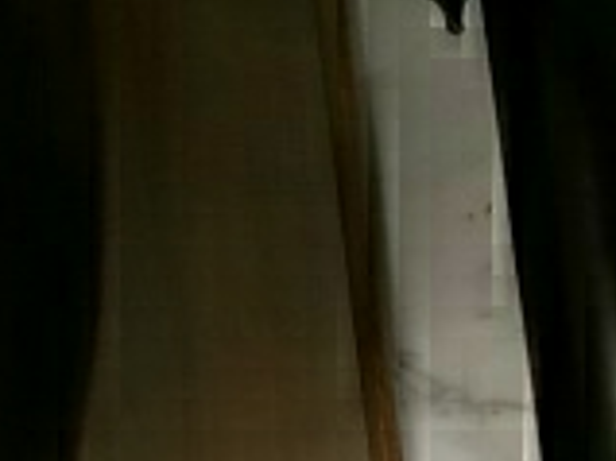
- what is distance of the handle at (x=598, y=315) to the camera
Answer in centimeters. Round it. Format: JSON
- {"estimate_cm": 13}
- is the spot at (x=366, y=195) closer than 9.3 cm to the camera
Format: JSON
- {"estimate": false}
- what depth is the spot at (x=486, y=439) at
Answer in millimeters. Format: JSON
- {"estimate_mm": 213}
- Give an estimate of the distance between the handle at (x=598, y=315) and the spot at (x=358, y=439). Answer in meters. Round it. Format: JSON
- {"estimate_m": 0.08}
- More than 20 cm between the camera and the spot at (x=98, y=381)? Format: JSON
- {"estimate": false}
